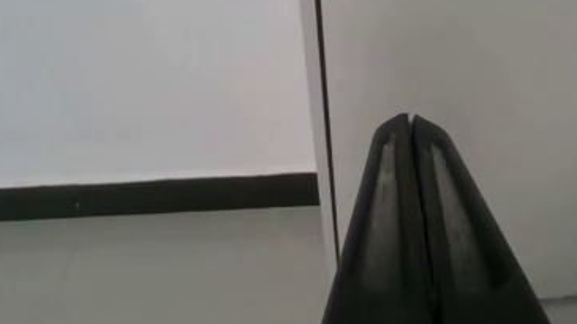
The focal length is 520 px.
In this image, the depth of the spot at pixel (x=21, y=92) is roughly 0.65 m.
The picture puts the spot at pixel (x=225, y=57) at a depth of 0.60 m.
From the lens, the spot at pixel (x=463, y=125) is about 0.33 m away.
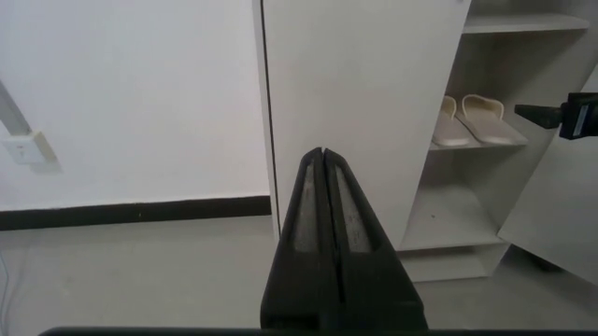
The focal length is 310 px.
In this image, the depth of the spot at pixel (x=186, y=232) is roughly 0.78 m.
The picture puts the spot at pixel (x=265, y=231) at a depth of 0.78 m.
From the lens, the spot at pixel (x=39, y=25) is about 0.55 m away.
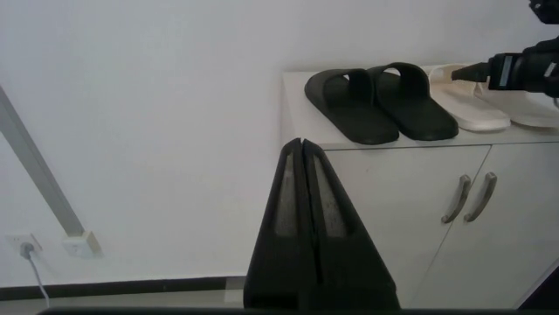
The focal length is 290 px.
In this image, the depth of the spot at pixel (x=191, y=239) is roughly 0.79 m.
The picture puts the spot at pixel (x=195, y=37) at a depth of 0.51 m.
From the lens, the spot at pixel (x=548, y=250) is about 0.50 m away.
